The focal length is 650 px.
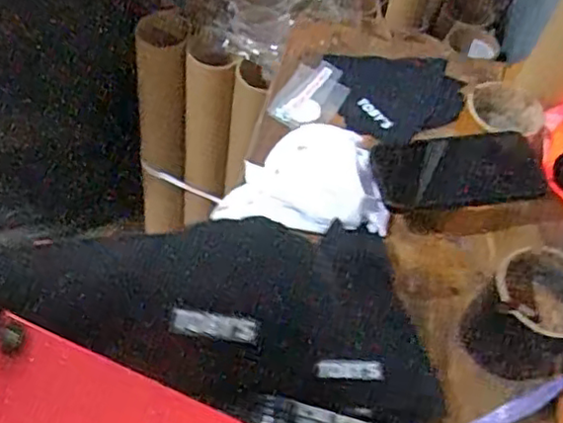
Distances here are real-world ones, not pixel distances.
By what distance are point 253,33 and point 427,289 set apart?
0.515 meters

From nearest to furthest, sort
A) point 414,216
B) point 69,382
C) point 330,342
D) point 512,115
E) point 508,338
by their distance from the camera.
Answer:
point 69,382, point 330,342, point 508,338, point 414,216, point 512,115

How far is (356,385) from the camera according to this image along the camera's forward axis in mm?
542

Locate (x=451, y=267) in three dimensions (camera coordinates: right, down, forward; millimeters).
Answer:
(168, 55, 654)

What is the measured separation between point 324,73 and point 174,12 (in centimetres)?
34.1

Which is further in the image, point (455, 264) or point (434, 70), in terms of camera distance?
point (434, 70)

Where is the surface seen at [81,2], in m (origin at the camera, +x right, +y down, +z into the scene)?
(-0.258, -0.270, 0.812)

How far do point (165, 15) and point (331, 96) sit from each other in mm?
375

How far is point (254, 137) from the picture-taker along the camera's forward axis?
3.451ft

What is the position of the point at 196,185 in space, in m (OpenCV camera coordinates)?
(-0.160, -0.049, 1.197)

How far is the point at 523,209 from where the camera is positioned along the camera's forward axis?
72.2cm

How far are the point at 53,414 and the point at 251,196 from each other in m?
0.374

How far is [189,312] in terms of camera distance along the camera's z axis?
0.411 m

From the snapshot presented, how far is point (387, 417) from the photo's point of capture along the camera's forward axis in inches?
21.13

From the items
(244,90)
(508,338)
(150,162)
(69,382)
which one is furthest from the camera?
(150,162)

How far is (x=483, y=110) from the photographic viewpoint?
79.5cm

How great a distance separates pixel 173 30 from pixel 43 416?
791 mm

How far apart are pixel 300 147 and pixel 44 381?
406 mm

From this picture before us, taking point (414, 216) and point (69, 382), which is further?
point (414, 216)

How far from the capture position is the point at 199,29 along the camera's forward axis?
994mm

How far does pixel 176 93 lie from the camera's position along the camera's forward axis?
108.6 centimetres

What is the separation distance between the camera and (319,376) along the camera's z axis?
537 mm

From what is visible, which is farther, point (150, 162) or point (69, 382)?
point (150, 162)
